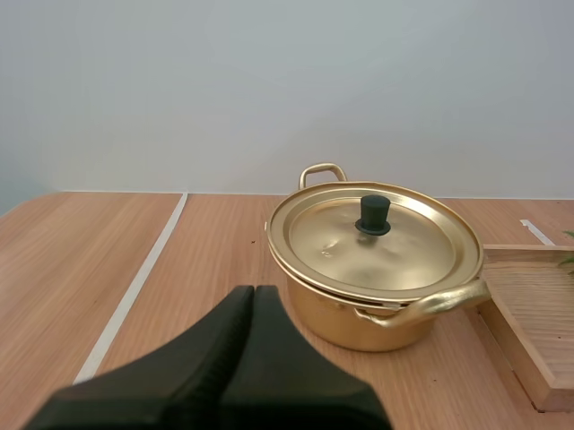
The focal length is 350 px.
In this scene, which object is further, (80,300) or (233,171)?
(233,171)

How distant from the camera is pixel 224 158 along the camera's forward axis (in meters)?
0.48

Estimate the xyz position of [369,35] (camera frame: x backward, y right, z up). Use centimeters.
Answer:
(-39.6, 8.9, 19.9)

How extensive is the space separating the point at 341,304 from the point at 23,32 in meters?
0.46

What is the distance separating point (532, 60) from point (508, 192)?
0.18 meters

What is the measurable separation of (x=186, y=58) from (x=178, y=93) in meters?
0.04

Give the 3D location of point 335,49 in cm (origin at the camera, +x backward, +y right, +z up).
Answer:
(-40.4, 5.2, 18.7)

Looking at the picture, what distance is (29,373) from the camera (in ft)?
0.83

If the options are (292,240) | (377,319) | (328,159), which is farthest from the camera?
(328,159)

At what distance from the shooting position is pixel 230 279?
0.35 metres

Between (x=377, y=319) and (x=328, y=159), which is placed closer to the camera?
(x=377, y=319)

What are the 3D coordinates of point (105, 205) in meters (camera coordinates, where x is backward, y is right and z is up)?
(-0.471, -0.252, 0.006)

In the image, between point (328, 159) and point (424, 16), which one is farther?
point (328, 159)

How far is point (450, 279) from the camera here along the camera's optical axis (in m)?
0.24

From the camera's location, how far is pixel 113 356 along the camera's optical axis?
0.27m

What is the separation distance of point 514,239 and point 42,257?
20.97 inches

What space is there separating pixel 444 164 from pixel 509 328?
265mm

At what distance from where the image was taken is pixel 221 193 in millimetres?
504

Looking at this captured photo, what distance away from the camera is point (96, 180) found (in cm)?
49.6

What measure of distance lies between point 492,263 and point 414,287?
172 mm

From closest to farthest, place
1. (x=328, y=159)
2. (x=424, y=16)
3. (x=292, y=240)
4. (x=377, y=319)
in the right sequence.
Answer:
(x=377, y=319) → (x=292, y=240) → (x=424, y=16) → (x=328, y=159)

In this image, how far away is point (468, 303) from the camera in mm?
197

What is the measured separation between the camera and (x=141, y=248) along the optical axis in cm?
38.9
